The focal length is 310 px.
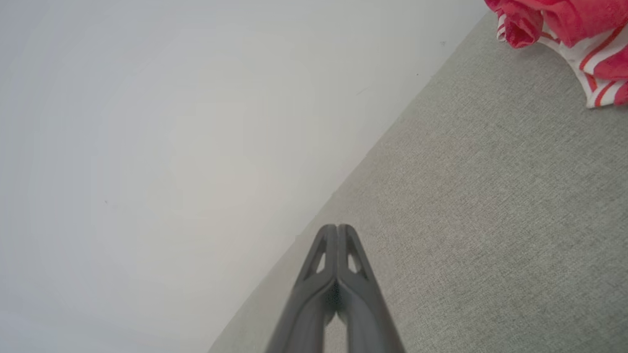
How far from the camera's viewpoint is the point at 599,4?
146mm

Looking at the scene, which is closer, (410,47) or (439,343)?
(439,343)

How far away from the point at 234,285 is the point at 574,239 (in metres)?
0.809

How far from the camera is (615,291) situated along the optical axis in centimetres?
11.8

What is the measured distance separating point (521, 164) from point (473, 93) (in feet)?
0.351

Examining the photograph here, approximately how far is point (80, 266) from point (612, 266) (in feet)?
3.260

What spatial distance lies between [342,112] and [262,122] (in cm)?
15.6

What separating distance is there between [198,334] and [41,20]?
862mm

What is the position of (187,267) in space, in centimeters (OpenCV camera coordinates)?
(-32.0, 23.3, 79.1)

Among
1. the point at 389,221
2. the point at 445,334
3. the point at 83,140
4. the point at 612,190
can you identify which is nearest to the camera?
the point at 612,190

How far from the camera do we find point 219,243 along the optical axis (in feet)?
2.458

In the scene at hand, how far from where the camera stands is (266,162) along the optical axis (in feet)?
2.102

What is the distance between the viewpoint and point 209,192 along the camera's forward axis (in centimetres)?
67.5

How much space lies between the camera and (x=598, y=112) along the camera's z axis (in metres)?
0.161

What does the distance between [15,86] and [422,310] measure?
0.723 meters

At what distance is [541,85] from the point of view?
0.207m

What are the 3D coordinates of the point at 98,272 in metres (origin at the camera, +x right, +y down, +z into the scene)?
(-0.548, 0.244, 0.795)

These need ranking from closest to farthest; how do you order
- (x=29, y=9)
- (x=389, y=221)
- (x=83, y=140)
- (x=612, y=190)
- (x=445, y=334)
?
(x=612, y=190), (x=445, y=334), (x=389, y=221), (x=29, y=9), (x=83, y=140)

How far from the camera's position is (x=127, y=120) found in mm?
586

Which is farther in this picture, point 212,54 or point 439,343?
point 212,54

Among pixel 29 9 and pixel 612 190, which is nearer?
pixel 612 190

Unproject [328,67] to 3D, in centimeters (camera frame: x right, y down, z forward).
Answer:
(2.5, -19.5, 54.7)

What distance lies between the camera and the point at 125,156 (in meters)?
0.626
